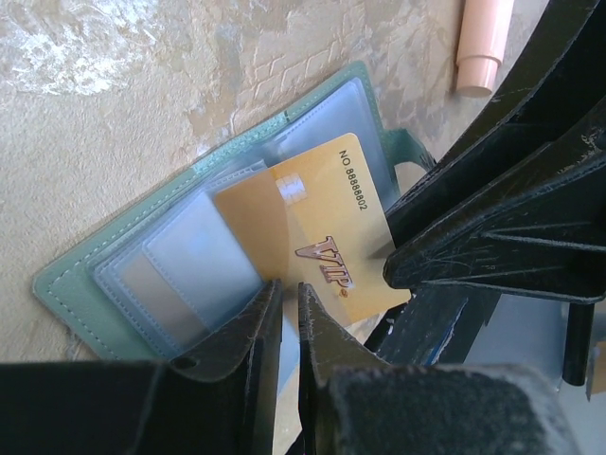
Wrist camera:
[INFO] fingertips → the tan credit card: 31 mm.
